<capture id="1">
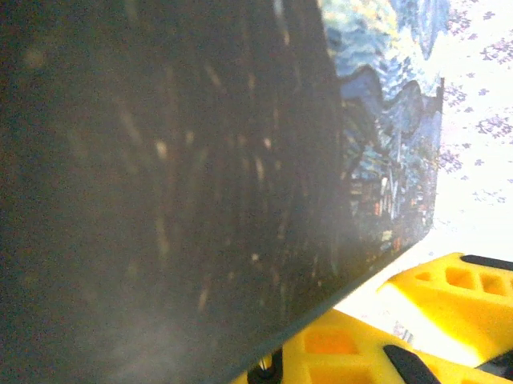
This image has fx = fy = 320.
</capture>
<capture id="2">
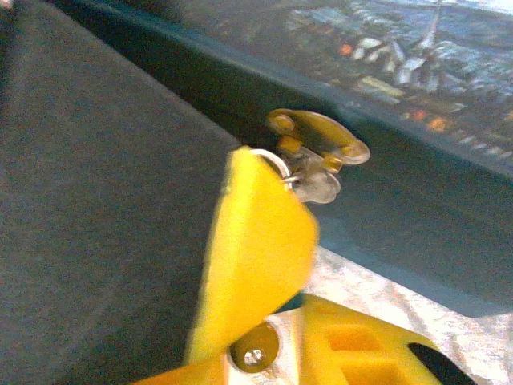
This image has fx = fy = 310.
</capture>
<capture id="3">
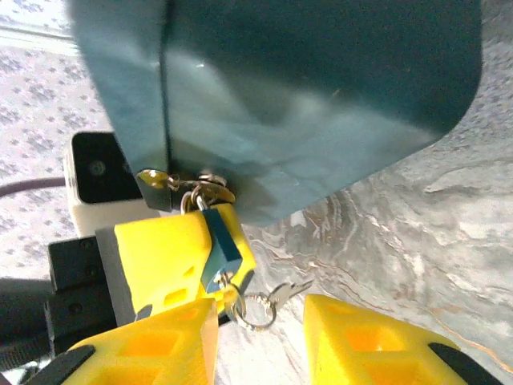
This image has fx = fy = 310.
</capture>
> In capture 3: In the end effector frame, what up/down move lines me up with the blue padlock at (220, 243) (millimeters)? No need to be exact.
Up by 7 mm.
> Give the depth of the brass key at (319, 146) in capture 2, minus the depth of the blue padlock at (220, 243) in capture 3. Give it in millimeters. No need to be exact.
-39 mm.
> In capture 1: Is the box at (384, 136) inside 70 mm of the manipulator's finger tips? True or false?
True.
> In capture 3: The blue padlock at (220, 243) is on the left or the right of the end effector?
Left.
